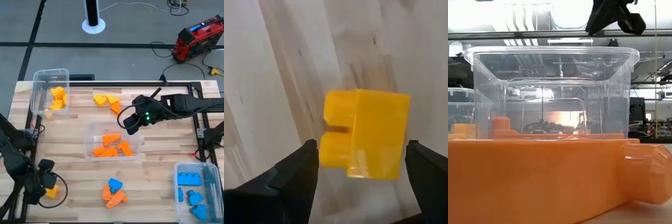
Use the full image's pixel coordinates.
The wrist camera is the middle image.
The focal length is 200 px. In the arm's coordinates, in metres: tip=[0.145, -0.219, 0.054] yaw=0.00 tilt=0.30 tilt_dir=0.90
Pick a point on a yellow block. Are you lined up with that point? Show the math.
Yellow block: at (365, 133)
Where the gripper would land: (351, 137)
Error right in the picture ≈ 0.009 m
Error up in the picture ≈ 0.003 m
Picture right, in the arm's axes = (cos(yaw), sin(yaw)) = (cos(0.00), sin(0.00)) = (1.000, 0.000)
Picture up, in the arm's axes = (-sin(yaw), cos(yaw)) = (0.000, 1.000)
Move = error right × picture right + error up × picture up = 0.009 × (1.000, 0.000) + 0.003 × (0.000, 1.000) = (0.009, 0.003) m
Goal = tip + move = (0.145, -0.219) + (0.009, 0.003) = (0.154, -0.216) m
Distance to move = √(0.009² + 0.003²) = 0.009 m
Lined up (within 0.02 m)? 0.009 < 0.02, so yes
